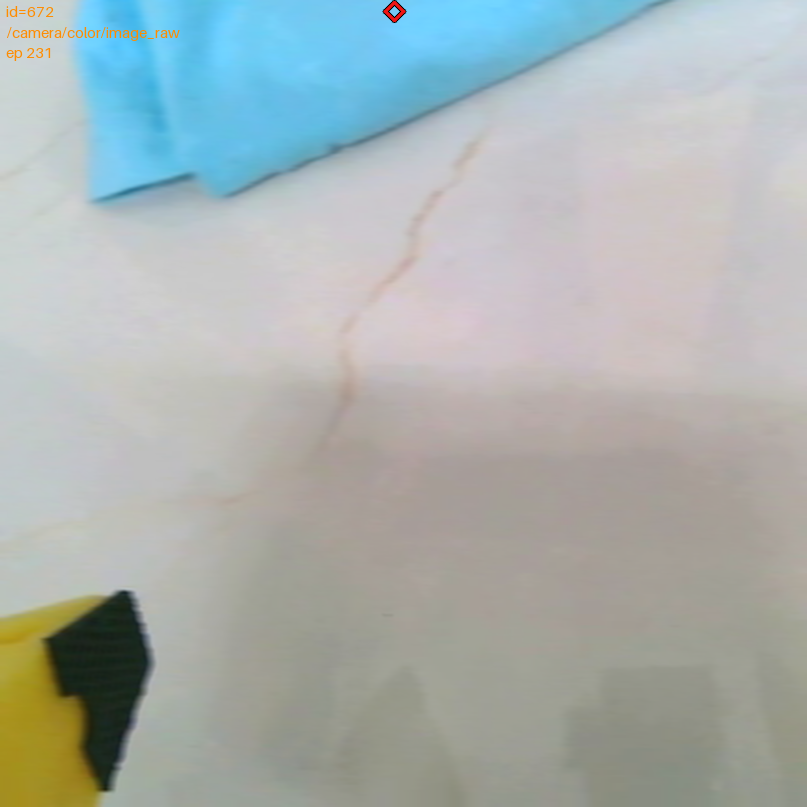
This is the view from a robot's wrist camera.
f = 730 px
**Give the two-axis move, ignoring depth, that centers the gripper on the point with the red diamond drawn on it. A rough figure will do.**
left: 3 centimeters, up: 7 centimeters

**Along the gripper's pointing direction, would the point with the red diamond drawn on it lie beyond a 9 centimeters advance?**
yes

